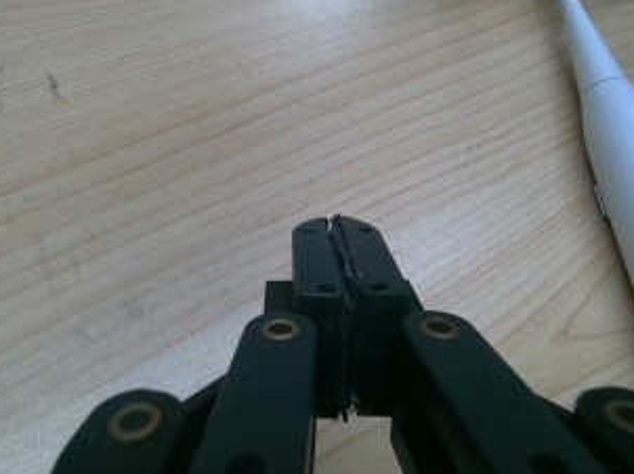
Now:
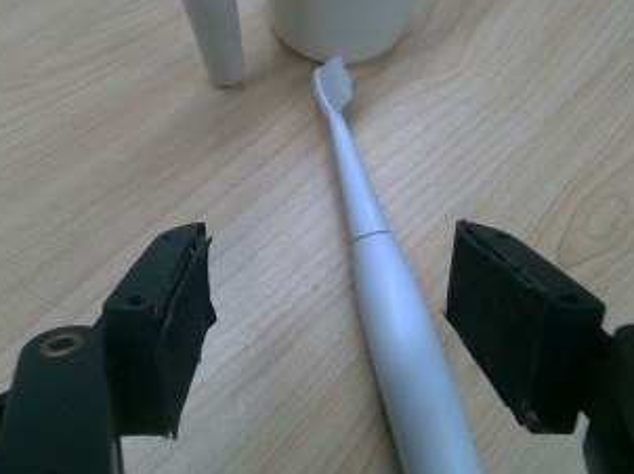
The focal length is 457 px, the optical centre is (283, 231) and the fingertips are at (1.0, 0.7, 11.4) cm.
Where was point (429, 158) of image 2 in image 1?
out of view
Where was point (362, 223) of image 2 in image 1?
[595, 70]
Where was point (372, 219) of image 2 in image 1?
[608, 65]
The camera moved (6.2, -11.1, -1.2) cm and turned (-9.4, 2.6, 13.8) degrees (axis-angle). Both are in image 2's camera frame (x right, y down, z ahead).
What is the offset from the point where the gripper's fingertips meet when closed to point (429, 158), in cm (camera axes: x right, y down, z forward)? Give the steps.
Match in image 1: out of view, so can't triangulate
Depth ≈ 20.2 cm
Right of the camera = (x - centre x) × depth / focal length = (429 - 283) × 20.2 / 457 = 6.5 cm
Down from the camera = (y - centre y) × depth / focal length = (158 - 231) × 20.2 / 457 = -3.2 cm
Offset = (right, down, depth) - fingertips = (6.5, -3.2, 20.2) - (1.0, 0.7, 11.4) = (5.5, -3.9, 8.8) cm
Between the fingers? no
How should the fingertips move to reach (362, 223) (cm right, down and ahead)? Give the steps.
Match in image 1: (595, 70)
Lens distortion: small
Corrected for the turn = (595, 70) rotated by (9.4, -2.6, -13.8) degrees = (533, -88)
Parallax in y = -88 - 223 = -311 px
Pixels from centre = -88 - 231 = -319 px
Depth = (focal length × move down - pixels from centre × move ahead) / parallax = (457 × (-11.1) - (-319) × (-1.2)) / (-311) = (-5072.7 - 382.8) / (-311) = -5455.5 / (-311) = 17.5 cm
Right of the camera = (x - centre x) × depth / focal length = (362 - 283) × 17.5 / 457 = 3.0 cm
Down from the camera = (y - centre y) × depth / focal length = (223 - 231) × 17.5 / 457 = -0.3 cm
Offset = (right, down, depth) - fingertips = (3.0, -0.3, 17.5) - (1.0, 0.7, 11.4) = (2.0, -1.0, 6.1) cm
Between the fingers? no
